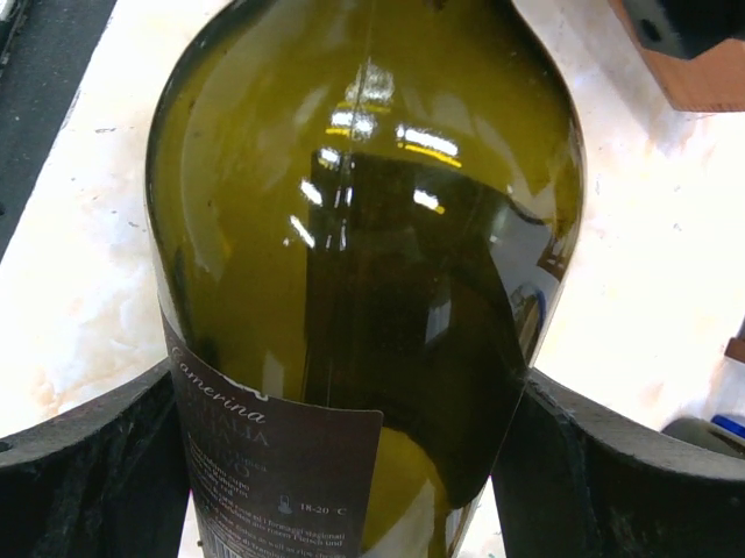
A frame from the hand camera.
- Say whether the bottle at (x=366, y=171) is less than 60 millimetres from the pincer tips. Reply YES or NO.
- NO.
